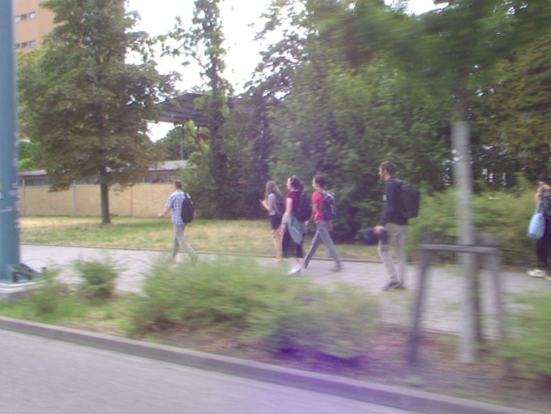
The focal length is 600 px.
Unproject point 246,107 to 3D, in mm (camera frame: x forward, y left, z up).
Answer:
(26862, 1277, 4286)

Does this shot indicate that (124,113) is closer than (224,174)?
Yes

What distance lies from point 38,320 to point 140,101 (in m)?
20.6

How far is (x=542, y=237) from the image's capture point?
8.76m

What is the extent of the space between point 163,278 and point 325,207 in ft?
13.2

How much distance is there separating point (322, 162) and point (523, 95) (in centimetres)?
832

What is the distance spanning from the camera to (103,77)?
85.1 feet

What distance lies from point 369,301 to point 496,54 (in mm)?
2263

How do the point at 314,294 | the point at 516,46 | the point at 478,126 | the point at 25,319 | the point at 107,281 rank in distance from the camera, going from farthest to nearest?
the point at 478,126, the point at 107,281, the point at 25,319, the point at 314,294, the point at 516,46

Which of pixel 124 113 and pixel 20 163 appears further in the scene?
pixel 124 113

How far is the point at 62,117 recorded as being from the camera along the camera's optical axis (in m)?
26.9

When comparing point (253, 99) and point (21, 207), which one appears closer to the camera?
point (21, 207)

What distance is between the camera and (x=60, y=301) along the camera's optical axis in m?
8.17

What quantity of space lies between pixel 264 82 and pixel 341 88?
38.3 feet

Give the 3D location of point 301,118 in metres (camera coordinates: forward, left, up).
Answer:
(17.30, -0.77, 2.48)

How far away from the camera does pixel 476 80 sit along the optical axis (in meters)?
4.88

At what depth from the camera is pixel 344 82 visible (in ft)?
50.2

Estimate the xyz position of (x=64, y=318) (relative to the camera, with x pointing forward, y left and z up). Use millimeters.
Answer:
(7804, 2697, -1372)

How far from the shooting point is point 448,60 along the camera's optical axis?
5.05m

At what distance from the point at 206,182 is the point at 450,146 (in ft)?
48.9

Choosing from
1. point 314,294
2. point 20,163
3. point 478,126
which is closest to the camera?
point 314,294

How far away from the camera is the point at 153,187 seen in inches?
1494

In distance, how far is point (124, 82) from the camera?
86.7 ft
